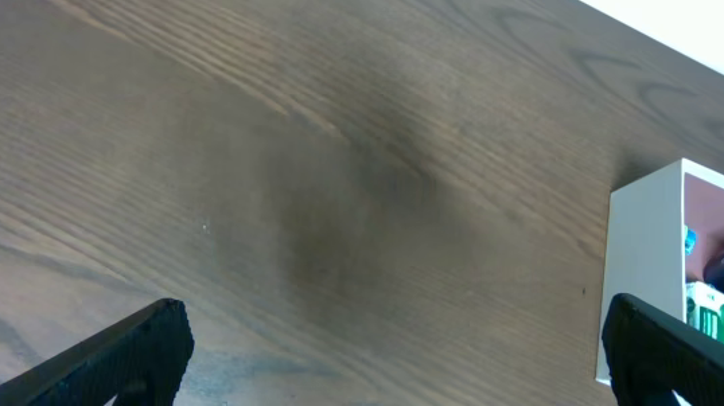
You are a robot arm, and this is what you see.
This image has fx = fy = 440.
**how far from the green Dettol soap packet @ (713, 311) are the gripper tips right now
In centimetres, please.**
43.7 cm

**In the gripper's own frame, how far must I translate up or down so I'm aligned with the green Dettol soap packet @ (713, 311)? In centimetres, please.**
down 22.3 cm

